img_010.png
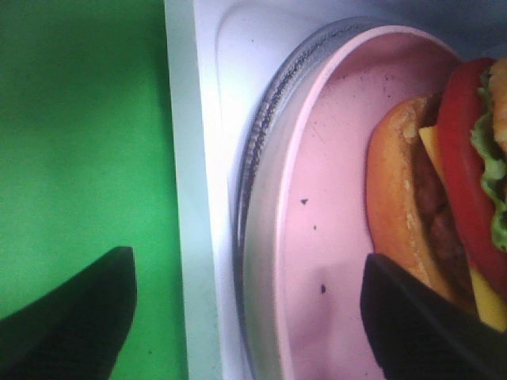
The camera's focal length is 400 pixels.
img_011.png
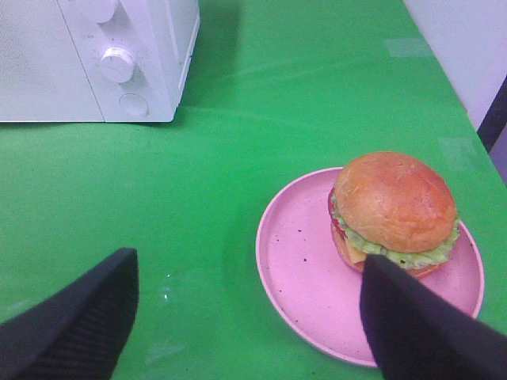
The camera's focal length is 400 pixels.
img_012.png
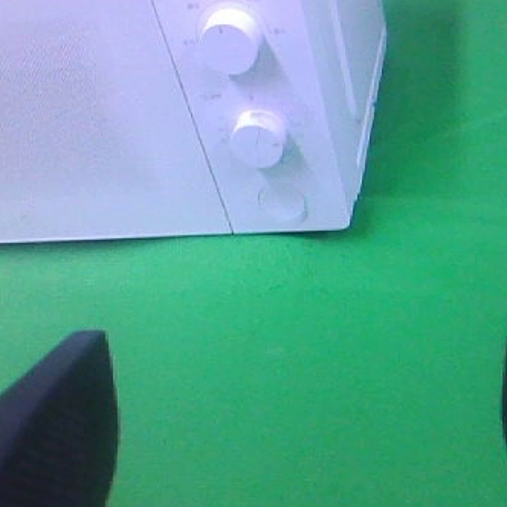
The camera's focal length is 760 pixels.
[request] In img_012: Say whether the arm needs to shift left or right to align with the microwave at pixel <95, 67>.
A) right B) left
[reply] B
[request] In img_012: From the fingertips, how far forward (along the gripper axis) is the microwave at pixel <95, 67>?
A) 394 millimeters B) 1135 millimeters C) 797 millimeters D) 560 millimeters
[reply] A
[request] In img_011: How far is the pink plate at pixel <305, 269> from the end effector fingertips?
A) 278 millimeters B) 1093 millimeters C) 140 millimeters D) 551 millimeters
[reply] A
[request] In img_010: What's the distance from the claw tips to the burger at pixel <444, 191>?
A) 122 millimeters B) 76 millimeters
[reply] B
